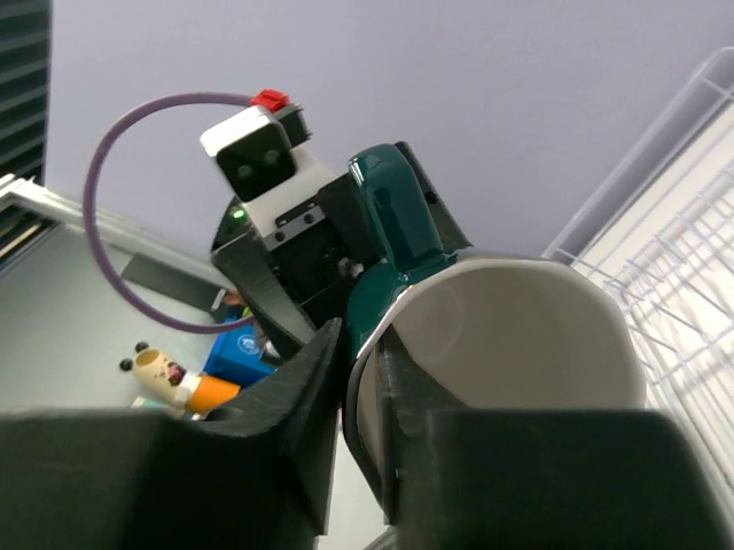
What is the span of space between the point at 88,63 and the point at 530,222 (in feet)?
2.396

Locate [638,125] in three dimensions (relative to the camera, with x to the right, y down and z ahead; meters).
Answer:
(0.368, -0.206, 0.626)

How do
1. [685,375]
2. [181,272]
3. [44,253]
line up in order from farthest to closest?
1. [44,253]
2. [181,272]
3. [685,375]

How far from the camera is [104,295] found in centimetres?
318.7

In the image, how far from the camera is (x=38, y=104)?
2.856 m

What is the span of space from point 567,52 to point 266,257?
1.745ft

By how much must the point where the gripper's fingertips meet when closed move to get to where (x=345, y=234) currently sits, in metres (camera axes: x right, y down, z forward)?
(-0.012, -0.041, 0.115)

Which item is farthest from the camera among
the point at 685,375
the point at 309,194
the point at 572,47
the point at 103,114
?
the point at 103,114

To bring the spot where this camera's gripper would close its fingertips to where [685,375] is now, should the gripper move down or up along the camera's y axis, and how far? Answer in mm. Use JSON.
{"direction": "down", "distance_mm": 90}

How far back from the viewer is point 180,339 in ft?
10.288

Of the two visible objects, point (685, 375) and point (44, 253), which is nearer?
point (685, 375)

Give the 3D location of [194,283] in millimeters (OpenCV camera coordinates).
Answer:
(-384, 24, 948)

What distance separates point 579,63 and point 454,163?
8.30 inches

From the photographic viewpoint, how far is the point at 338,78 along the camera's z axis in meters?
0.641

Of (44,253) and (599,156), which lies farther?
(44,253)

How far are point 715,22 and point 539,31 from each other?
205 millimetres

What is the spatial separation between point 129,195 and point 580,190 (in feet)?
2.515

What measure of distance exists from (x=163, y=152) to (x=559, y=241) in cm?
64.1

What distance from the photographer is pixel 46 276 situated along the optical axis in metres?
3.157

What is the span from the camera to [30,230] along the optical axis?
3336 millimetres

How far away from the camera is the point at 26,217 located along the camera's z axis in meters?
3.378

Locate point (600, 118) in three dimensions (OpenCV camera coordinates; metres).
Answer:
(0.315, -0.216, 0.627)

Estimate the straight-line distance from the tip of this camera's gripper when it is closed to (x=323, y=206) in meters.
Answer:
0.131

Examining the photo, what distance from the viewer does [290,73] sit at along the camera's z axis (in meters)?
0.645

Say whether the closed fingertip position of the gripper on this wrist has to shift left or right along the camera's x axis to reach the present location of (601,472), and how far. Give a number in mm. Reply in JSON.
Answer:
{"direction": "right", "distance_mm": 21}

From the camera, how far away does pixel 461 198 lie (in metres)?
0.728

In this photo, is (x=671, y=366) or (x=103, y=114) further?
(x=103, y=114)
